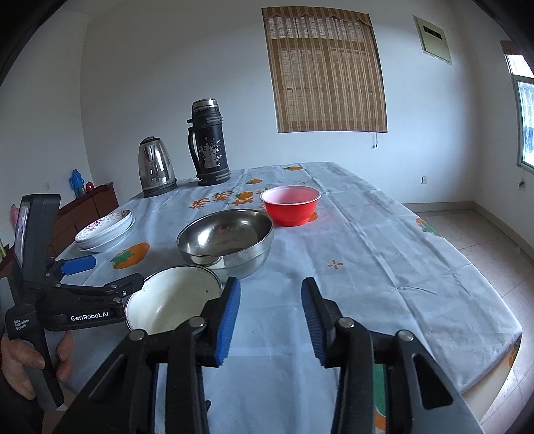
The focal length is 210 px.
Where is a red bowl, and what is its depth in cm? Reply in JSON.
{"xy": [290, 205], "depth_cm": 34.1}
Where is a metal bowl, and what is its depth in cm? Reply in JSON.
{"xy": [230, 241], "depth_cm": 28.2}
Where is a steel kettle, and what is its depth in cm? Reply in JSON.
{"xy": [156, 174], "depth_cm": 73.1}
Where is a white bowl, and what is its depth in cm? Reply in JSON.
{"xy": [175, 294], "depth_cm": 22.0}
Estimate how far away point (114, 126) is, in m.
1.716
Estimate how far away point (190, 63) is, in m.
1.458
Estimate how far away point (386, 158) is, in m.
1.888
